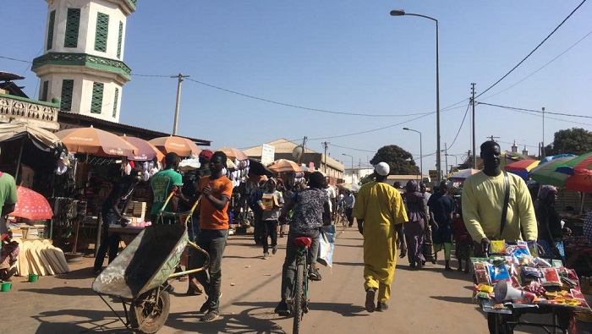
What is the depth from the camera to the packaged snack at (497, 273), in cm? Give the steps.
Opposite edges: (488, 273), (509, 273)
True size across the line of sight ≈ 16.4 cm
Size in pixels = 509 - 488 = 21 px
Focal length ≈ 400 px
Depth = focal length * true size / size in pixels = 400 * 16.4 / 21 = 312.4 cm
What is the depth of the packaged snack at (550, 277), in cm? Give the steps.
Opposite edges: (541, 283), (561, 283)
True size across the line of sight ≈ 15.5 cm
Size in pixels = 561 - 541 = 20 px
Depth = focal length * true size / size in pixels = 400 * 15.5 / 20 = 310.0 cm
